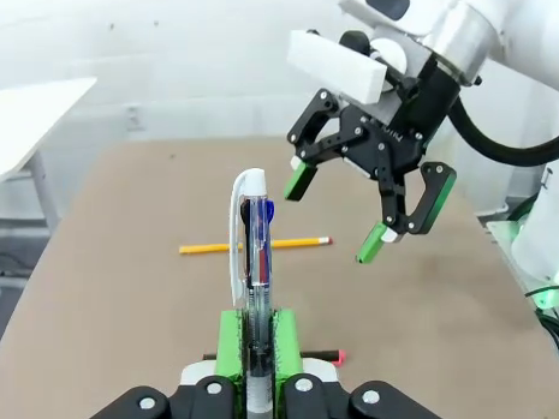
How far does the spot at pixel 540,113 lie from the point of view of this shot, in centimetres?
Roughly 152.2 centimetres from the viewpoint.
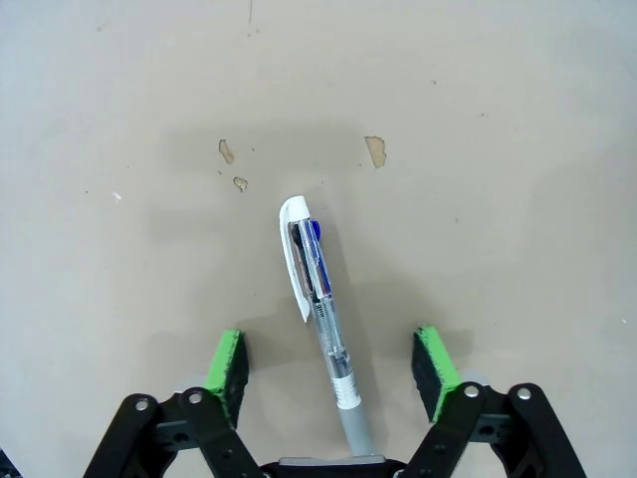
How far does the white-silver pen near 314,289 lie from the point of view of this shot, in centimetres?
Roughly 13.8 centimetres from the viewpoint.
